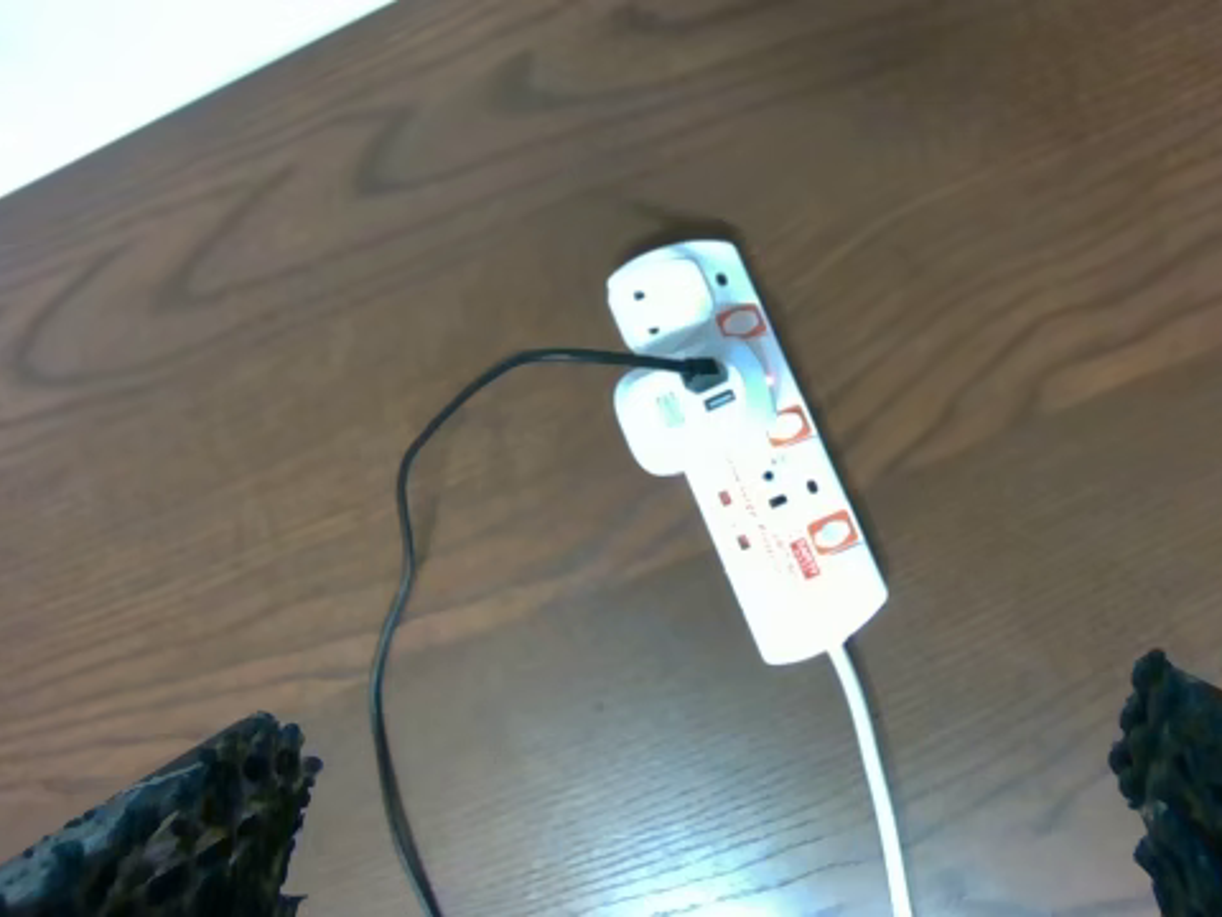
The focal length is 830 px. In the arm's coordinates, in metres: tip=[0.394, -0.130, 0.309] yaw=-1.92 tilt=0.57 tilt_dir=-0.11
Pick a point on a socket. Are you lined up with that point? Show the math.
Socket: at (767, 497)
Going straight down, the gripper lands at: (772, 607)
Offset right in the image ≈ -0.002 m
Offset up in the image ≈ 0.050 m
Image right, in the arm's axes = (cos(yaw), sin(yaw)) = (cos(-1.92), sin(-1.92)) = (-0.342, -0.940)
Image up, in the arm's axes = (-sin(yaw), cos(yaw)) = (0.940, -0.342)
Move = offset right * image right + offset up * image up = -0.002 * (-0.342, -0.940) + 0.050 * (0.940, -0.342) = (0.048, -0.015) m
New position = tip + move = (0.394, -0.130) + (0.048, -0.015) = (0.442, -0.145) m
Length of the move = sqrt(0.048^2 + (-0.015)^2) = 0.050 m
Lined up (within 0.02 m)? 0.050 >= 0.02, so no
